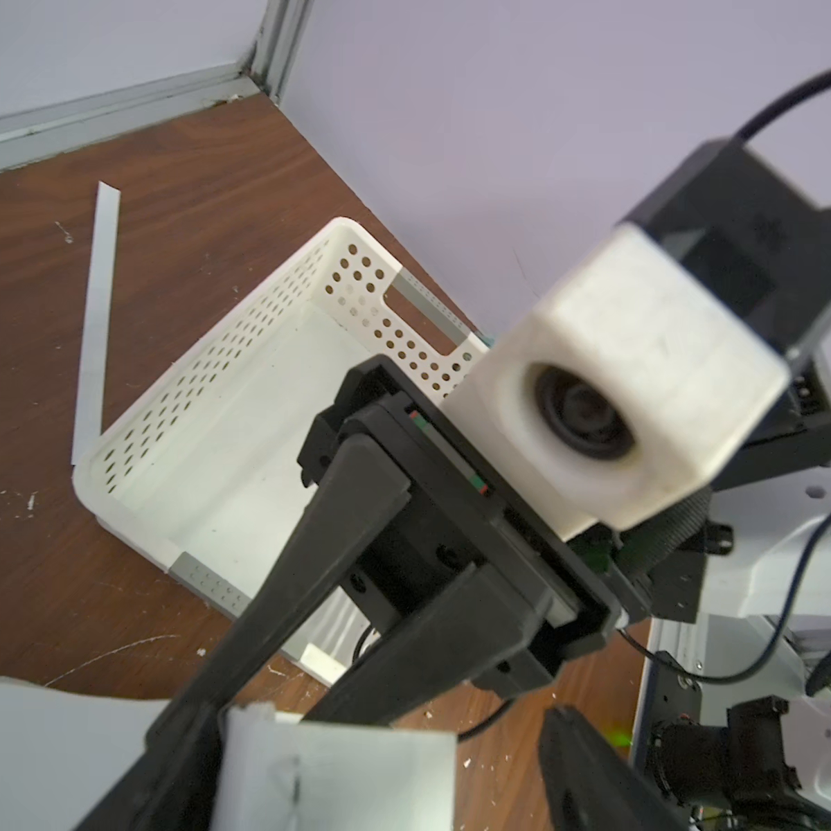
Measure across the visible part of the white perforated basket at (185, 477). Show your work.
Actual span ≈ 29.6 cm
Opposite edges: (142, 553), (408, 274)
Span in the image = √((408 − 142)² + (553 − 274)²) = 385 px
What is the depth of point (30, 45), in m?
0.328
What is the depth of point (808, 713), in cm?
35.8
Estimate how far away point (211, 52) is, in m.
0.473
